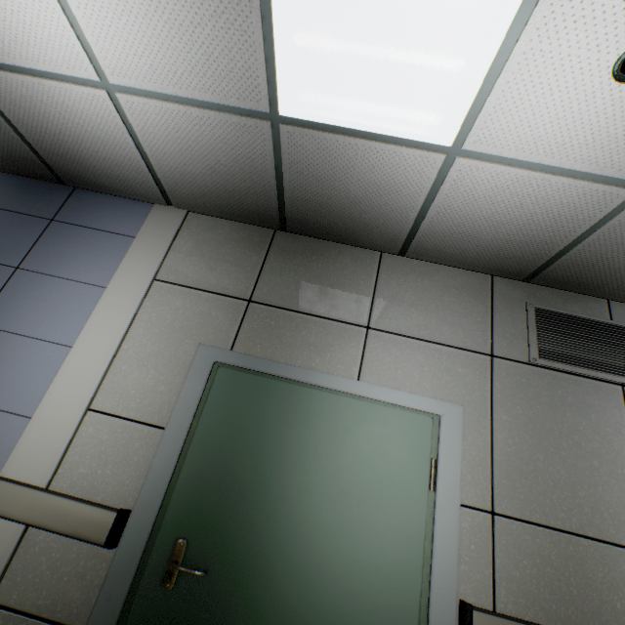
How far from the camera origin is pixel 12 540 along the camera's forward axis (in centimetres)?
172

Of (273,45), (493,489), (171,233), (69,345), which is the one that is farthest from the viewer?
(171,233)

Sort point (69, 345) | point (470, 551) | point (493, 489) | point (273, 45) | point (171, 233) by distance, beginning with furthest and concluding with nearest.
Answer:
point (171, 233)
point (69, 345)
point (493, 489)
point (470, 551)
point (273, 45)

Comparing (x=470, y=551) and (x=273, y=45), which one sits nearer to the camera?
(x=273, y=45)

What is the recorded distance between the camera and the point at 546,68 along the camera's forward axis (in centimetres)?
128

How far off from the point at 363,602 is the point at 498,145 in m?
2.51

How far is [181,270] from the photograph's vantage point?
8.14 feet

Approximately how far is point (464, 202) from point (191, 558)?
2623 mm

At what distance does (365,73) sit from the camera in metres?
1.45

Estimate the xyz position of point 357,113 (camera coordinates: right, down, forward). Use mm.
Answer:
(236, -1031, 1621)

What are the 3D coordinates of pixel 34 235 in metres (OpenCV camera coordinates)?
(-2.28, -0.63, 2.56)

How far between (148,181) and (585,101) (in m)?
2.71

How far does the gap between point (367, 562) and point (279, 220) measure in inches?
92.7

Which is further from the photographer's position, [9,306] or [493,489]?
[9,306]

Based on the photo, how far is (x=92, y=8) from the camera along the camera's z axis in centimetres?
146

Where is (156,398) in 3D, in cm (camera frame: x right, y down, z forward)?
(-103, 57, 208)

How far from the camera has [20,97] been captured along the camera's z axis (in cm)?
202

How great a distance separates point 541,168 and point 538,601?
2.35 metres

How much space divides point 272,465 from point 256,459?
11 cm

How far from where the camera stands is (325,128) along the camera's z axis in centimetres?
175

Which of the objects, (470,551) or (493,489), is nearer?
(470,551)

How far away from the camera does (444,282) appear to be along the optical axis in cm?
252

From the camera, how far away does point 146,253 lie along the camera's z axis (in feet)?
8.20
